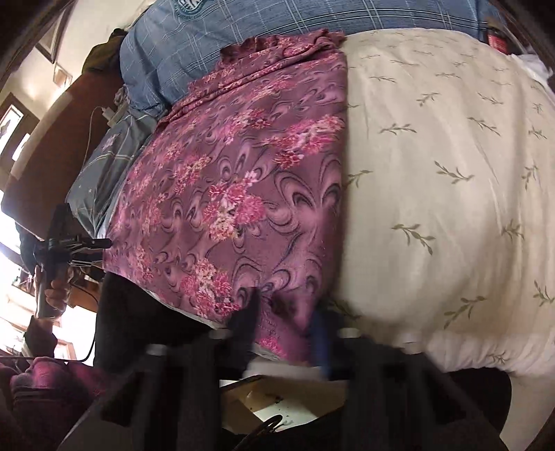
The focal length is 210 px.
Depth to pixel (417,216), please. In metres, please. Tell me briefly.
Estimated at 0.088 metres.
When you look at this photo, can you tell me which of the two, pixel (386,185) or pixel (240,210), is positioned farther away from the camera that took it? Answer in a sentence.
My answer is pixel (240,210).
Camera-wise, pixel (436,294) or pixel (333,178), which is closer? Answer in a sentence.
The nearer one is pixel (436,294).
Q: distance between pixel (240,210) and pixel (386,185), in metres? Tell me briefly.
0.091 metres or so.
